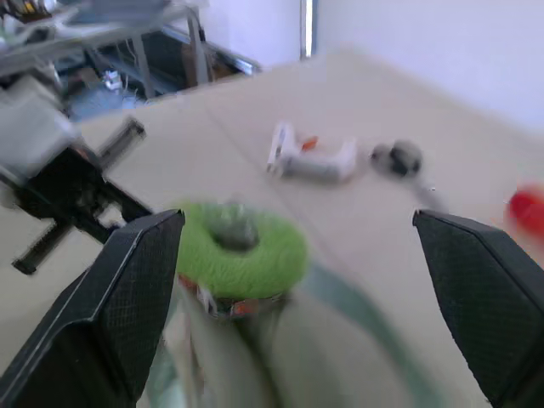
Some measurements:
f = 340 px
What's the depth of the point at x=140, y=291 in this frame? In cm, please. 7.0cm
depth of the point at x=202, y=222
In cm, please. 16.9cm
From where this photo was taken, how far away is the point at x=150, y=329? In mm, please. 74mm
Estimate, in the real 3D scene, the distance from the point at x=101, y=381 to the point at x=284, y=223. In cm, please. 11.2cm
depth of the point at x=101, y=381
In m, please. 0.061m
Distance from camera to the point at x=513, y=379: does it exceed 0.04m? Yes
